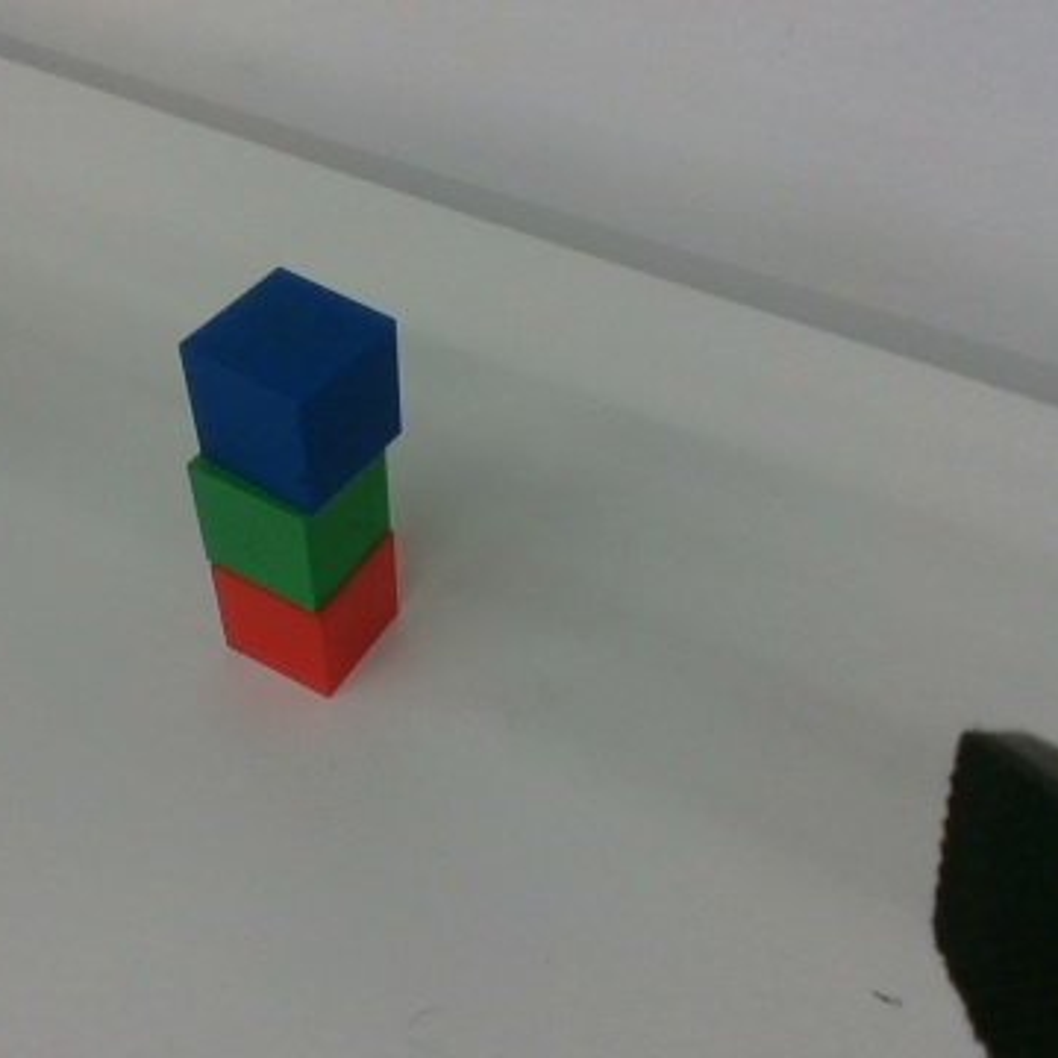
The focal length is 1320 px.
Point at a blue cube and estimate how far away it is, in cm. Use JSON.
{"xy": [289, 362], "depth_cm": 41.4}
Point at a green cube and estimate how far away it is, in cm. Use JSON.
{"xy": [289, 548], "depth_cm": 44.8}
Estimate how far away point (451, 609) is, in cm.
53.5
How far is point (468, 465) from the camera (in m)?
0.59
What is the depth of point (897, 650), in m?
0.52
